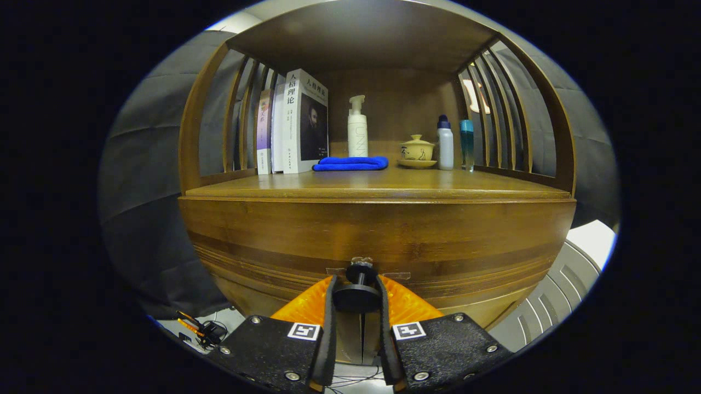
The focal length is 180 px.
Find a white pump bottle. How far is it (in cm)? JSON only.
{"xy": [356, 118], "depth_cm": 36.5}
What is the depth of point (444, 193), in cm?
13.6
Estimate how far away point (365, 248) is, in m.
0.150
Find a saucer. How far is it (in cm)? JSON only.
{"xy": [412, 163], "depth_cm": 35.5}
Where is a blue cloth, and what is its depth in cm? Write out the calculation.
Pixel: (329, 163)
Opposite edges: (316, 164), (387, 163)
Span in the image = √((387 - 316)² + (164 - 163)²) = 71 px
Physical span ≈ 14.7 cm
Distance = focal length · physical span / span in the image = 180 · 14.7 / 71 = 37.3 cm
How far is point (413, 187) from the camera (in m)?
0.148
